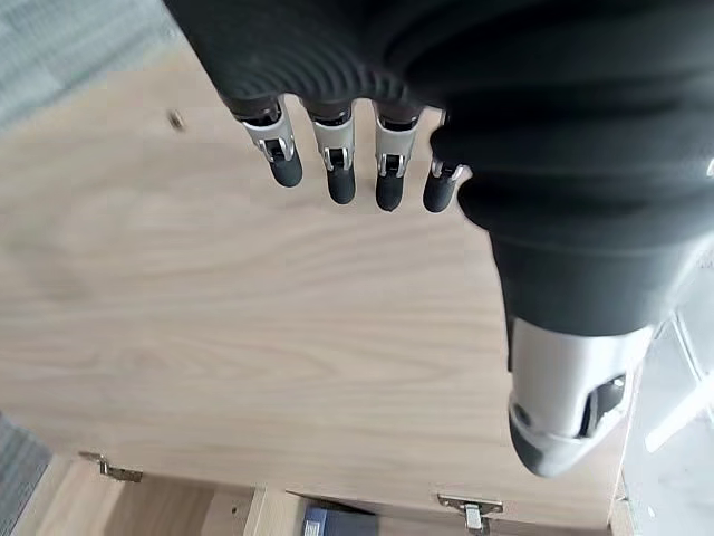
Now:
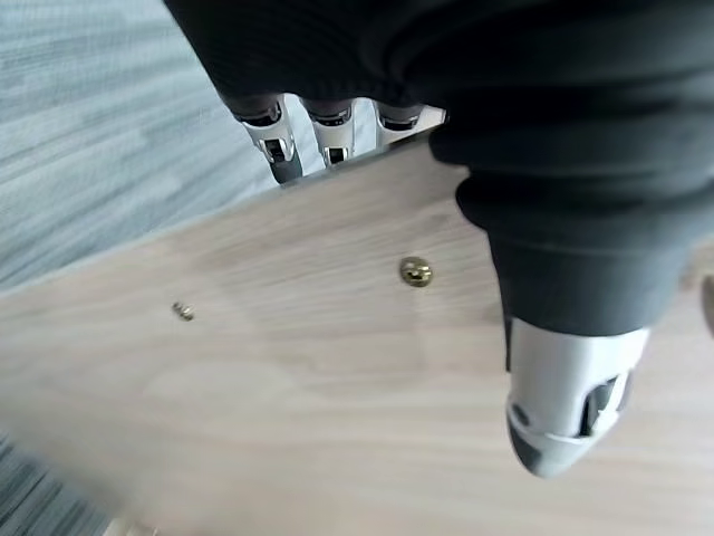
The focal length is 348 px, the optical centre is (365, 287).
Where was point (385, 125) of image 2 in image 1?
on the gripper
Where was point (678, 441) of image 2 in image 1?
hidden
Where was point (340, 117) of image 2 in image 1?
on the gripper
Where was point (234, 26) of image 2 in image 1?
on the gripper
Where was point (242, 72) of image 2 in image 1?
on the gripper
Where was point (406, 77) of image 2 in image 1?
on the gripper
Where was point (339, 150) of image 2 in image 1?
on the gripper
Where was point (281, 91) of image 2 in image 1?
on the gripper
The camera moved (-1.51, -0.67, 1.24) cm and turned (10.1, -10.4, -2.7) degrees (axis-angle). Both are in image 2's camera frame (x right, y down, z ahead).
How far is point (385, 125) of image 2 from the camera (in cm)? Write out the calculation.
In image 1: it moves with the camera, so can't triangulate
Estimated depth ≈ 12.1 cm
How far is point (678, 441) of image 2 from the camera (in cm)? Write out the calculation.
In image 1: hidden, so can't triangulate
Estimated depth ≈ 12.0 cm
